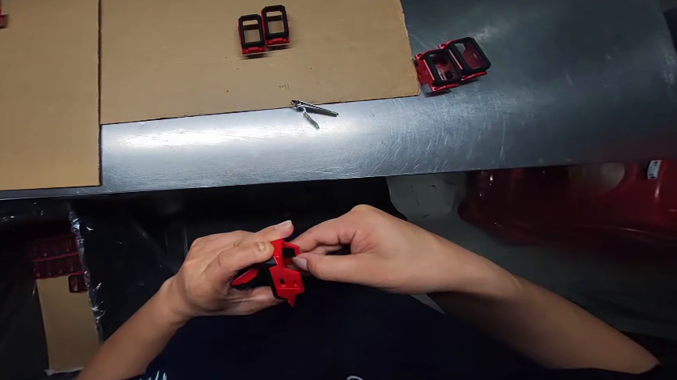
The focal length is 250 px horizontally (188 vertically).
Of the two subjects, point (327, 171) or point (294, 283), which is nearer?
point (294, 283)

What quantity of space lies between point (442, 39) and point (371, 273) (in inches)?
14.92

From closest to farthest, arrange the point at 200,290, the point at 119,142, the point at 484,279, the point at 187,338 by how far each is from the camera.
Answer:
the point at 200,290
the point at 484,279
the point at 119,142
the point at 187,338

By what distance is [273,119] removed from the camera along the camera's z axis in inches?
11.80

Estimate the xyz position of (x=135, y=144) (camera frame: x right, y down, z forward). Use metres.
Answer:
(-0.253, -0.076, 0.254)

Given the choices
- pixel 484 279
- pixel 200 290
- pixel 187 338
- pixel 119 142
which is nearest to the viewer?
pixel 200 290

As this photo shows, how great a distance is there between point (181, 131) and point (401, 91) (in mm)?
282

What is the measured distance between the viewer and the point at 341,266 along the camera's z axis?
0.648 ft

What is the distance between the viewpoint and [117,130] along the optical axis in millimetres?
246

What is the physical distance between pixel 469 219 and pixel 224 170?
116.9 centimetres

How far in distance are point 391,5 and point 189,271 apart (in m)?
0.47

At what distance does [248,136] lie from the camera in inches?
11.58

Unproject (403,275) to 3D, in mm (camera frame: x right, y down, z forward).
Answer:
(37, 72, 196)

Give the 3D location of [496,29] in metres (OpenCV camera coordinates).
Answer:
(0.185, -0.265, 0.371)

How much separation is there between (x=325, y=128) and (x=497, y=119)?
0.20 metres

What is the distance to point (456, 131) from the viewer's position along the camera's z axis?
0.36 m

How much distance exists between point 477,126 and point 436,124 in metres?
0.05

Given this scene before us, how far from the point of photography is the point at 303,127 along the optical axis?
0.31 metres

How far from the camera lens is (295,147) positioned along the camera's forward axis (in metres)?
0.31

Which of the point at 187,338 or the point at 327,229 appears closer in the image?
the point at 327,229

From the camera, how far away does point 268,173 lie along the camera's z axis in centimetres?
30.1

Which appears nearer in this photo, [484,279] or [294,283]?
[294,283]

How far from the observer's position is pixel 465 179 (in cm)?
132.2
